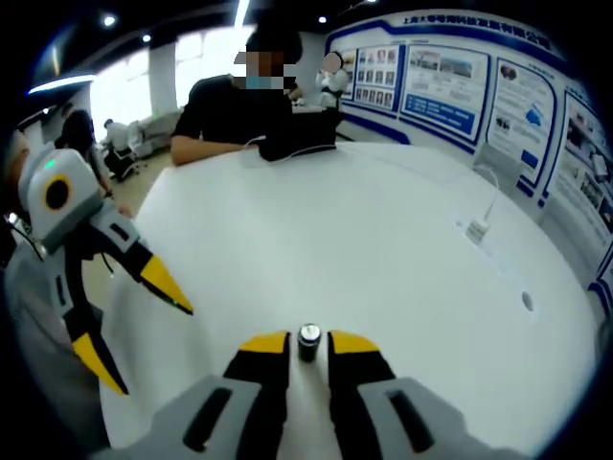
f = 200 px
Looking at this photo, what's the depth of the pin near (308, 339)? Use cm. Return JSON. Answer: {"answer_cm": 11.1}
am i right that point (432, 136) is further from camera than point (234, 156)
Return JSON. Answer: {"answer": true}
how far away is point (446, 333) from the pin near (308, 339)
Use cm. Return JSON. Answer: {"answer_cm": 16.1}
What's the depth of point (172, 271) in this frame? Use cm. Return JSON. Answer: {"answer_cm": 20.4}
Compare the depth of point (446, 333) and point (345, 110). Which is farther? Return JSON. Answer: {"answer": "point (345, 110)"}
